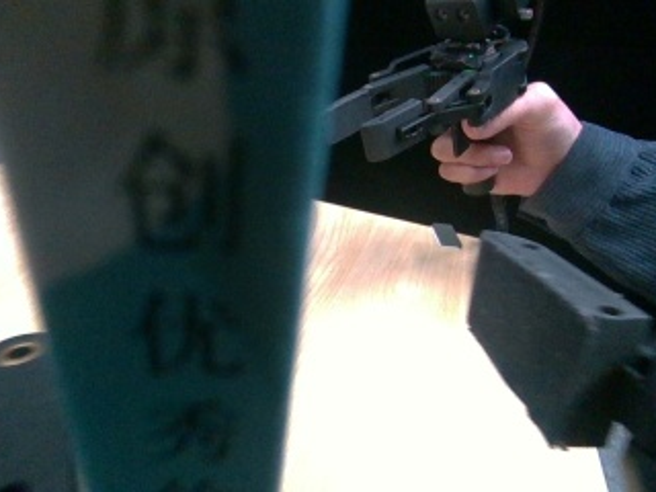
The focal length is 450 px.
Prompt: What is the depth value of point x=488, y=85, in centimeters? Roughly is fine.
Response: About 27 cm.

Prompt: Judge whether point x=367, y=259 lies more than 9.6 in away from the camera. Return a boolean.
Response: True

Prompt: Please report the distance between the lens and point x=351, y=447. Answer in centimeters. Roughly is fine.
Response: About 24 cm.

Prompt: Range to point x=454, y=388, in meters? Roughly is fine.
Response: About 0.29 m.

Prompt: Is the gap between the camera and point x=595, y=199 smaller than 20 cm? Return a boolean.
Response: False

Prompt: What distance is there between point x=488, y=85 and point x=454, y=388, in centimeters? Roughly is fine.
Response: About 19 cm.

